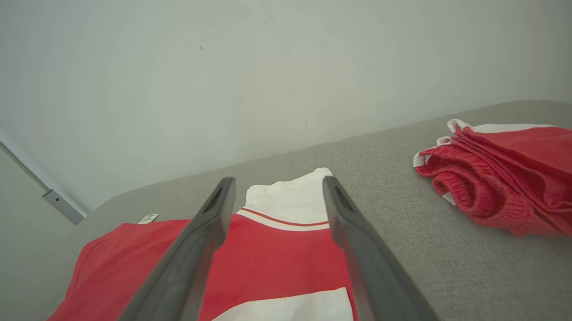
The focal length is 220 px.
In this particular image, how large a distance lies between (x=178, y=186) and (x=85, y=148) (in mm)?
548

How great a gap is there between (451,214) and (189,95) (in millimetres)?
592

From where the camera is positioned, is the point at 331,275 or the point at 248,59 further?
the point at 248,59

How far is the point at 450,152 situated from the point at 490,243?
9.1 centimetres

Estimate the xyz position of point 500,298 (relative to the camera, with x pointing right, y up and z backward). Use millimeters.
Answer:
(153, -99, -147)

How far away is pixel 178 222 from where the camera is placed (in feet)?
1.100

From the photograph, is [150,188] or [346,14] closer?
[346,14]

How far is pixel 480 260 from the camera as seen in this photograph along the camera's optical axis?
0.171 metres

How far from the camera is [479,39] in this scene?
417mm

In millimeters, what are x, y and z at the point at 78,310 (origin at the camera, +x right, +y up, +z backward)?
(-266, -193, -266)

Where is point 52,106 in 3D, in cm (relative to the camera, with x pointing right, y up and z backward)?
(-74.5, 17.4, -66.6)

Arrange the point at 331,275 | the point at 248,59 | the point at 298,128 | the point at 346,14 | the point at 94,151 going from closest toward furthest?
the point at 331,275 → the point at 346,14 → the point at 248,59 → the point at 298,128 → the point at 94,151

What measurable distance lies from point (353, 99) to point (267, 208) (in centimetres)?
35.6

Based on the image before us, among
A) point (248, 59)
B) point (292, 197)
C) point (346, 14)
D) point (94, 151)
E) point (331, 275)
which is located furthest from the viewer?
point (94, 151)

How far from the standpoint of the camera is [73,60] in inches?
22.34

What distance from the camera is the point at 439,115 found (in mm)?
507

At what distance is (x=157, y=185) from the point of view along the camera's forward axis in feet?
1.742

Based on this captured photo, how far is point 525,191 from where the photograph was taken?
0.170 m

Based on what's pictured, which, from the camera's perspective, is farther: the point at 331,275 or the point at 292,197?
the point at 292,197

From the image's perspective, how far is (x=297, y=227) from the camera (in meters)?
0.254

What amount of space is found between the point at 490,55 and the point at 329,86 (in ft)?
1.075

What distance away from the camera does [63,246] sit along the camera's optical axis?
0.446 metres

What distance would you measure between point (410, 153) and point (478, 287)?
0.621 feet
